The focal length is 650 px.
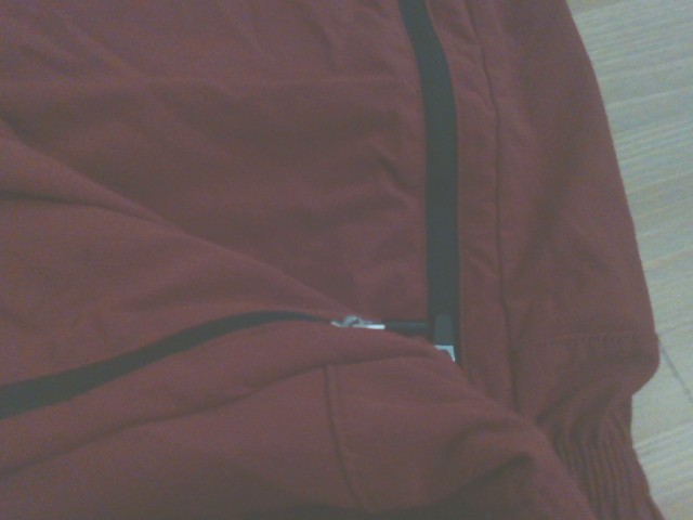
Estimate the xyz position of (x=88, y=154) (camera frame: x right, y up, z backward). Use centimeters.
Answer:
(-8.1, 3.6, -21.0)

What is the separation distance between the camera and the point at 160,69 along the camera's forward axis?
22.1 cm

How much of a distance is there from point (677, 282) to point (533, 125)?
70mm

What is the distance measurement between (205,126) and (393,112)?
62mm

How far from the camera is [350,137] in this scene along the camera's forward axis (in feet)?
0.712

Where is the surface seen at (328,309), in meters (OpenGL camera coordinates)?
(-0.005, -0.013, -0.203)

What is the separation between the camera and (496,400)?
19.6cm

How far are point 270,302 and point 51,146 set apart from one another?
0.086 meters

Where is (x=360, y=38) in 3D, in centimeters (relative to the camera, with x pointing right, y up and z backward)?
(0.6, 8.0, -22.9)

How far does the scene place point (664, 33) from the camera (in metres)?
0.239

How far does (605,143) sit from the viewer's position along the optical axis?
22.1cm

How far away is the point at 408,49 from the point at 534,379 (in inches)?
4.70

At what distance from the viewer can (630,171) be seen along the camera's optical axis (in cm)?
22.4

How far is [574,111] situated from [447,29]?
2.06 inches

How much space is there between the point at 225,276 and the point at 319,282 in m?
0.029

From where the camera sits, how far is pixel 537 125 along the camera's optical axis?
22.5 centimetres

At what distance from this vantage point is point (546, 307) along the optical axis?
0.204 metres

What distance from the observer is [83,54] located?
0.222 meters
